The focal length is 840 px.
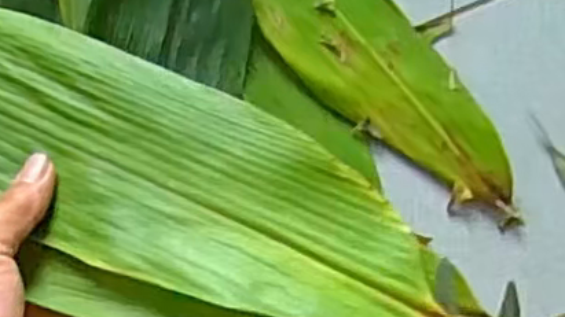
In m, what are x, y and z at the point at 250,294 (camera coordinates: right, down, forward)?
(-0.012, 0.050, 0.307)

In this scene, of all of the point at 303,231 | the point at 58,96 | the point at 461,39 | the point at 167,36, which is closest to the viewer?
the point at 303,231

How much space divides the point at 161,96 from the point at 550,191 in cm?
28.9

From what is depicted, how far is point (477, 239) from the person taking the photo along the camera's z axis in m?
0.525

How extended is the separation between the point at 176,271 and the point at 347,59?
252 millimetres

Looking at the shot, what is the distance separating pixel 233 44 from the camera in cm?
51.1

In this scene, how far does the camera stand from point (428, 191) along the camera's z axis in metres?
0.525

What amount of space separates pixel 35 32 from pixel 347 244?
17.0cm

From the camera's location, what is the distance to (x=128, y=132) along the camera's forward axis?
0.346 m

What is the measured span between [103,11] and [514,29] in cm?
26.5

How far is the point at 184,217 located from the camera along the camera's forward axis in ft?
1.079

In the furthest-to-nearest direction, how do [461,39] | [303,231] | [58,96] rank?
[461,39] → [58,96] → [303,231]

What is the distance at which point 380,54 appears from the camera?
53.1 centimetres

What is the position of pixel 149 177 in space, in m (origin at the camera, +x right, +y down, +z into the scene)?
(-0.054, 0.008, 0.338)

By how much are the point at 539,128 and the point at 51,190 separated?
0.331 metres

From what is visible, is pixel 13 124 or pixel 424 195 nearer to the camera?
pixel 13 124

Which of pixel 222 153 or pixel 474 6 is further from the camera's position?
pixel 474 6

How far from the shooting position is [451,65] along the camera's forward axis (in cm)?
55.2

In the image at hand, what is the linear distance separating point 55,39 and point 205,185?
3.96 inches

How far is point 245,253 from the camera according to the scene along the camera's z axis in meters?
0.317

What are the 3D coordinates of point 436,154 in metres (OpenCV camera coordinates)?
(0.093, -0.003, 0.524)

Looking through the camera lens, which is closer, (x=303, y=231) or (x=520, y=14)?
(x=303, y=231)

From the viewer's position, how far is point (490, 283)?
52.2cm
